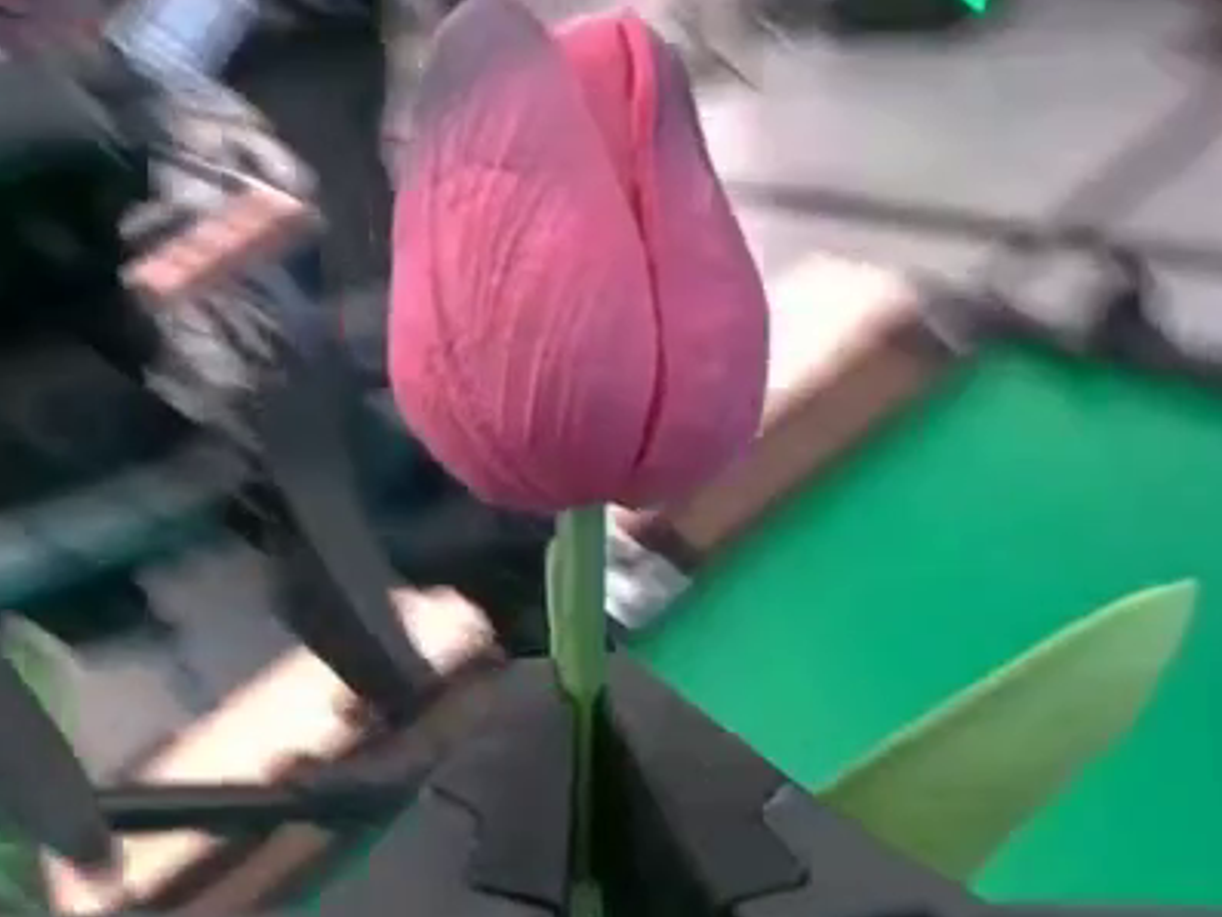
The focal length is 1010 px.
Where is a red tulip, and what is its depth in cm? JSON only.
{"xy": [574, 256], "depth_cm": 8.8}
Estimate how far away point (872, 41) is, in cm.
334.9
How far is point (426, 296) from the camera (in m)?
0.091
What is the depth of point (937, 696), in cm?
49.1
